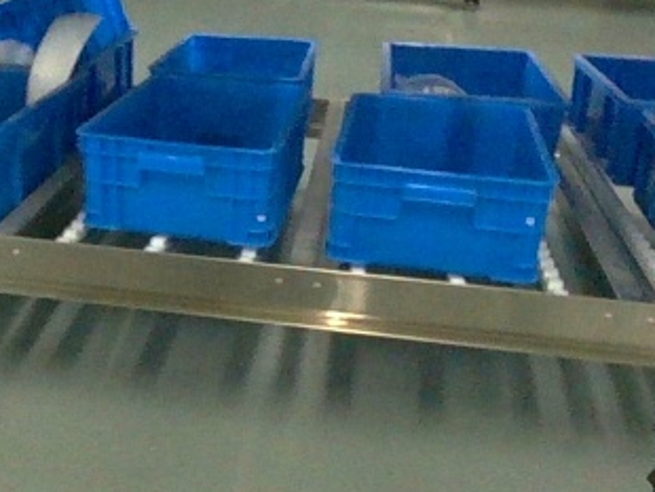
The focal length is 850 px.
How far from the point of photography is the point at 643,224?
1.560 m

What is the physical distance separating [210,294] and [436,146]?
1.930ft

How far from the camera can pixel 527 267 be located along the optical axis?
127.8cm

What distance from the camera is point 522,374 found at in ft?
5.327

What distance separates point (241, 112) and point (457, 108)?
1.345ft

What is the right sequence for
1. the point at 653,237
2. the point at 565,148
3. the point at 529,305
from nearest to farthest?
the point at 529,305, the point at 653,237, the point at 565,148

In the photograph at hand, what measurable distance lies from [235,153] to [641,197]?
813 millimetres

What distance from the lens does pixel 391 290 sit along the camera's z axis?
1.239 m

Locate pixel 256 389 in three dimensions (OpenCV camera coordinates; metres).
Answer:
(-0.131, 0.261, 1.534)

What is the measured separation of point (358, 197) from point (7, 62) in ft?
2.824

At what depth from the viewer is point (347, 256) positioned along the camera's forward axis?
130.0 cm

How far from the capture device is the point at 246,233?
131.6cm

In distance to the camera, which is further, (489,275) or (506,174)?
(506,174)

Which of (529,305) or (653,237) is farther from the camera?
(653,237)

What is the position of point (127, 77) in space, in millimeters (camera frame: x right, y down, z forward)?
(-488, -414, 2016)

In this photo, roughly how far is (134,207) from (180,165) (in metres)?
0.120

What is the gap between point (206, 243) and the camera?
1.366 m

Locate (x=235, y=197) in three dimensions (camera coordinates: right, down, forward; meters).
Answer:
(-0.143, -0.075, 1.289)

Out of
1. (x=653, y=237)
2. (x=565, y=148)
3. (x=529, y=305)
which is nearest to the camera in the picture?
(x=529, y=305)

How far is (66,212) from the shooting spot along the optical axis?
1.400 metres

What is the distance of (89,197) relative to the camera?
4.353 feet

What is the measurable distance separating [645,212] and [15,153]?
1117 mm
